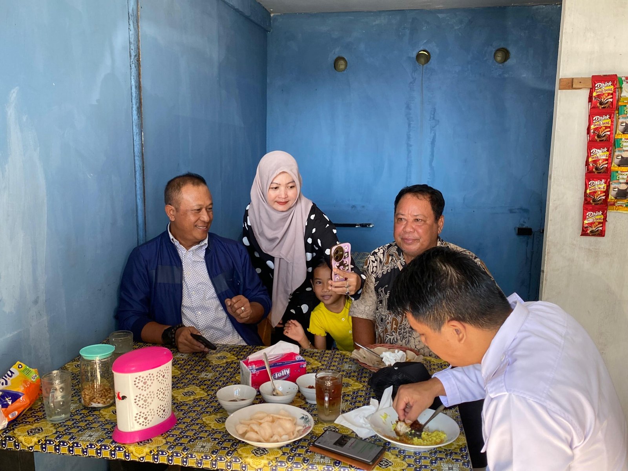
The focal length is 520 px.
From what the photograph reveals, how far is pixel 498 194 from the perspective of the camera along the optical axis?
451cm

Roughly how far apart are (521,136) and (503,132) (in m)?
0.16

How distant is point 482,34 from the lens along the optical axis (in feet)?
14.3

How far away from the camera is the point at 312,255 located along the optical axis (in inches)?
113

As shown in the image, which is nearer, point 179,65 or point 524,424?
point 524,424

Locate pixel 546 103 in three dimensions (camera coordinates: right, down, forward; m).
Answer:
(1.96, -1.11, 4.36)

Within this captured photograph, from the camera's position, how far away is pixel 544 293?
3.06 m

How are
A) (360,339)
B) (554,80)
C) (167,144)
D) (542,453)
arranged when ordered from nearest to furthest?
(542,453)
(360,339)
(167,144)
(554,80)

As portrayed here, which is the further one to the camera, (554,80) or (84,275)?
(554,80)

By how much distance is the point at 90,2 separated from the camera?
7.02 feet

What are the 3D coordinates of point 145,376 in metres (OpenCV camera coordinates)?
(-0.46, 0.39, 1.42)

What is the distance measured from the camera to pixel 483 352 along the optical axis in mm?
1225

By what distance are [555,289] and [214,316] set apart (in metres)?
1.98

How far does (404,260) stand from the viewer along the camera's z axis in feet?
7.97

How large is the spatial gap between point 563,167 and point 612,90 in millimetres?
468

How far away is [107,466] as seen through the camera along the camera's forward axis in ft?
8.03

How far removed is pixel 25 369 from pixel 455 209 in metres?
3.70

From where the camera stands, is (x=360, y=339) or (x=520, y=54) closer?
(x=360, y=339)

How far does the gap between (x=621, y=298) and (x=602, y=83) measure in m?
1.21

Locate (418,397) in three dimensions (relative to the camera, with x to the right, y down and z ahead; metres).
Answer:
(0.31, 0.49, 1.56)

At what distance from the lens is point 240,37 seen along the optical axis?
3988mm

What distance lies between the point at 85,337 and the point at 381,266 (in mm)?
1341

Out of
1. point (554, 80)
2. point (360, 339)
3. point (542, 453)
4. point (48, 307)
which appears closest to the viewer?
point (542, 453)
